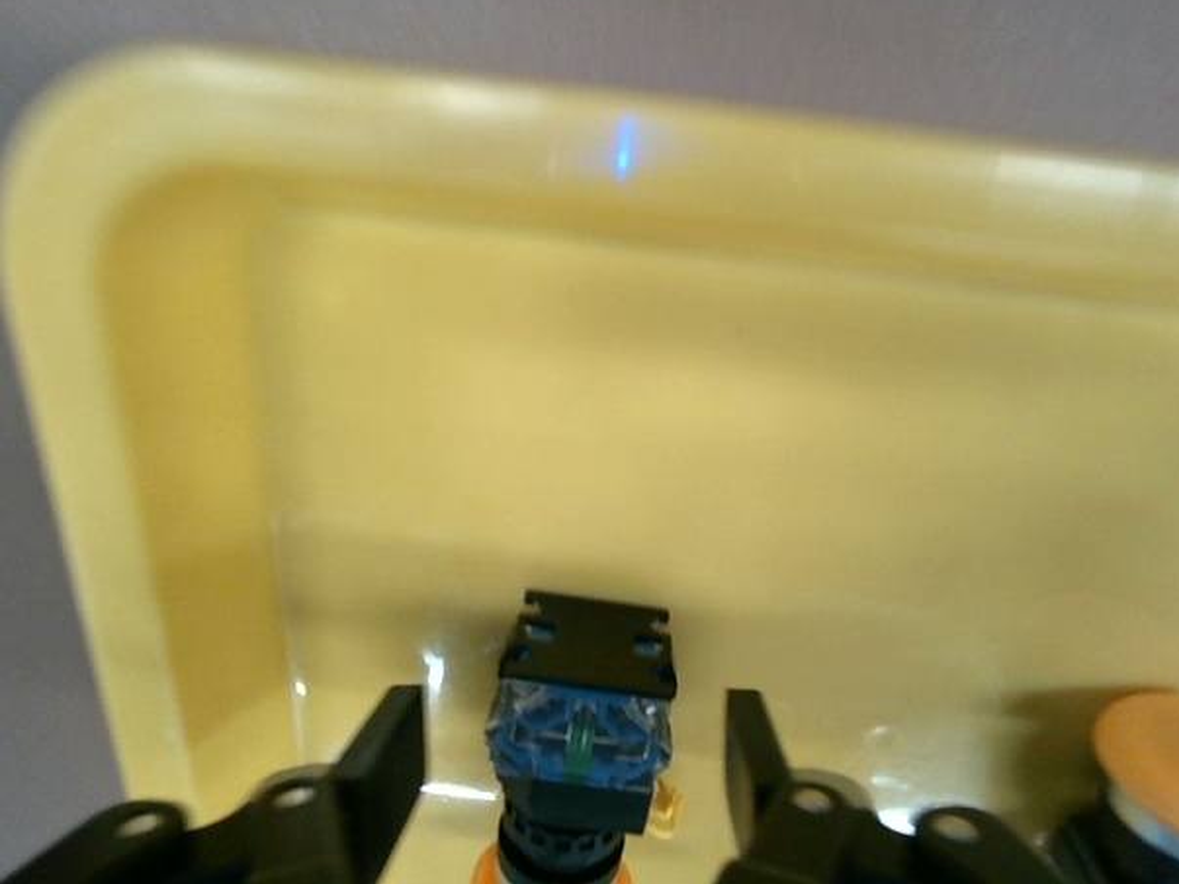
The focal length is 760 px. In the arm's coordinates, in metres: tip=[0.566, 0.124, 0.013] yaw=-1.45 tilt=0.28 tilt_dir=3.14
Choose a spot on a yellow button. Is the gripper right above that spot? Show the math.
Yellow button: pixel (579, 732)
Where the gripper would land: (580, 726)
Error right in the picture ≈ 0.001 m
Error up in the picture ≈ 0.011 m
Picture right, in the arm's axes = (cos(yaw), sin(yaw)) = (cos(-1.45), sin(-1.45)) = (0.121, -0.993)
Picture up, in the arm's axes = (-sin(yaw), cos(yaw)) = (0.993, 0.121)
Move = error right × picture right + error up × picture up = 0.001 × (0.121, -0.993) + 0.011 × (0.993, 0.121) = (0.011, 0.000) m
Target = tip + move = (0.566, 0.124) + (0.011, 0.000) = (0.577, 0.124) m
Distance to move = √(0.011² + 0.000²) = 0.011 m
Lined up (within 0.02 m)? 0.011 < 0.02, so yes
